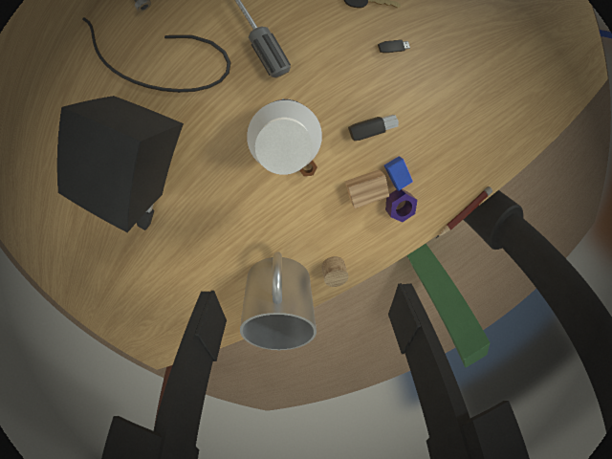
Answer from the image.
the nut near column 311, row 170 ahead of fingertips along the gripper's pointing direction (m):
0.154
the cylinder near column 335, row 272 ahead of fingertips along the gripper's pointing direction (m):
0.143
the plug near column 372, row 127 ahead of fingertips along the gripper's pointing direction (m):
0.146
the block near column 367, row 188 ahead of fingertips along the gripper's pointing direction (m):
0.145
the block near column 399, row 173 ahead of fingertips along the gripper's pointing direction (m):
0.151
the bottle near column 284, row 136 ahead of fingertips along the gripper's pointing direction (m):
0.056
